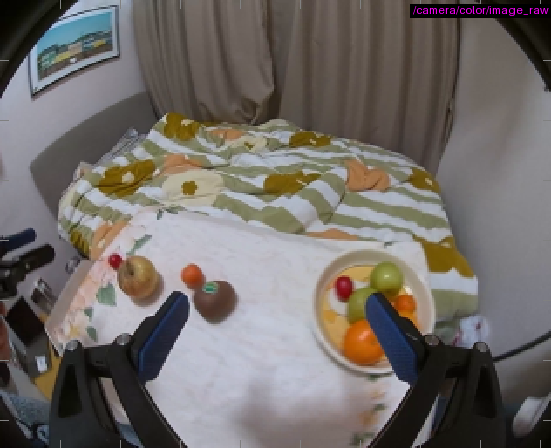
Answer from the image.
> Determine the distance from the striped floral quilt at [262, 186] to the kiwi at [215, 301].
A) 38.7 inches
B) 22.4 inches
B)
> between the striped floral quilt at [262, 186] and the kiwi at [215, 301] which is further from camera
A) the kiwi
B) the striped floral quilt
B)
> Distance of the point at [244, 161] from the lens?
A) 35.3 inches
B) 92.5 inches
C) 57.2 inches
A)
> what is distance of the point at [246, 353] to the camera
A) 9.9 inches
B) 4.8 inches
A)
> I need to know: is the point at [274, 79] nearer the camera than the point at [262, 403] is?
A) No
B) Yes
A)
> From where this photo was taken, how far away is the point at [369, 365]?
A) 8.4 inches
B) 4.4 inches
A)
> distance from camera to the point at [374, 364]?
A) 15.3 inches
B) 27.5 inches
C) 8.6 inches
C)
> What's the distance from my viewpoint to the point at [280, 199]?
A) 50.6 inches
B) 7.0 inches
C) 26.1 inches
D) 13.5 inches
C)
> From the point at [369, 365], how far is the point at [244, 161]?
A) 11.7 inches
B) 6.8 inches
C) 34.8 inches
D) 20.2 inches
C)
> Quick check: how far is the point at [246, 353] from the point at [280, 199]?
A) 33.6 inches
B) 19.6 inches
B)
